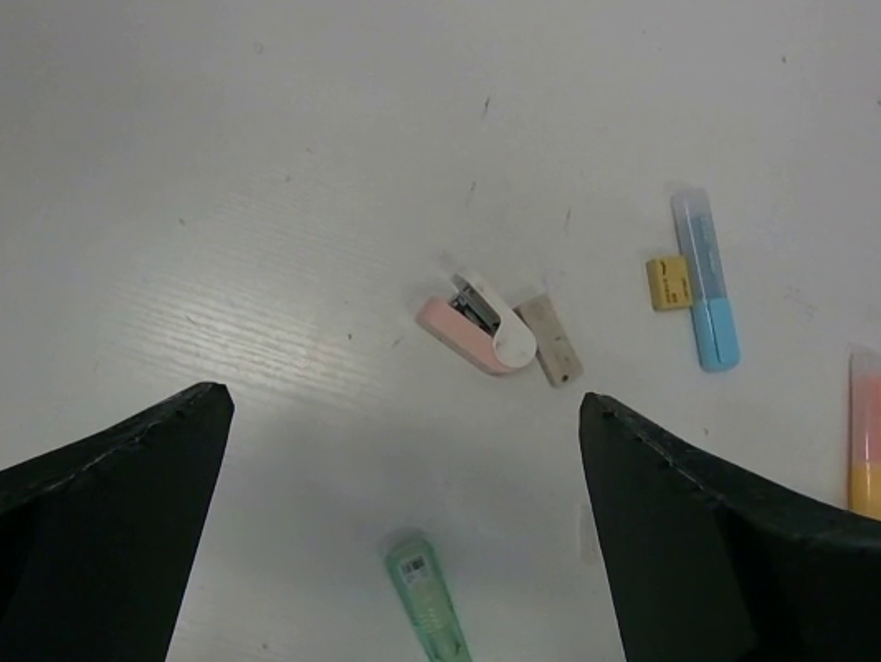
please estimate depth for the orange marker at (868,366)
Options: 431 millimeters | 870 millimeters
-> 431 millimeters
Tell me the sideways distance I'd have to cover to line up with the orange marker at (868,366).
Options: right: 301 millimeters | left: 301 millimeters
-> right: 301 millimeters
